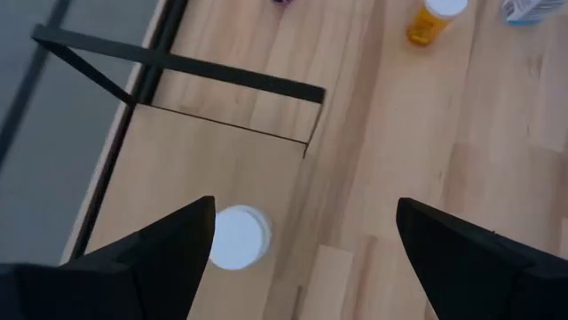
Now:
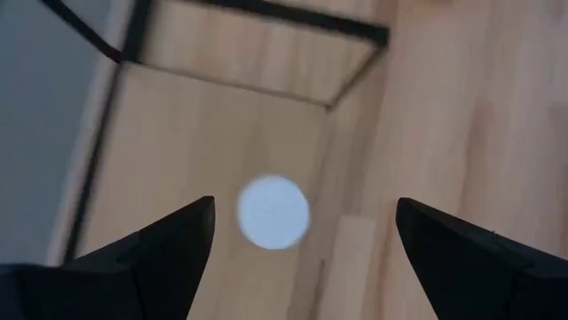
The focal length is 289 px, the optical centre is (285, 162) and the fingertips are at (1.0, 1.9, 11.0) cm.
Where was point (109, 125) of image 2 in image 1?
[122, 146]
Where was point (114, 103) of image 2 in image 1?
[127, 132]
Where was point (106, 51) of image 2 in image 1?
[122, 97]
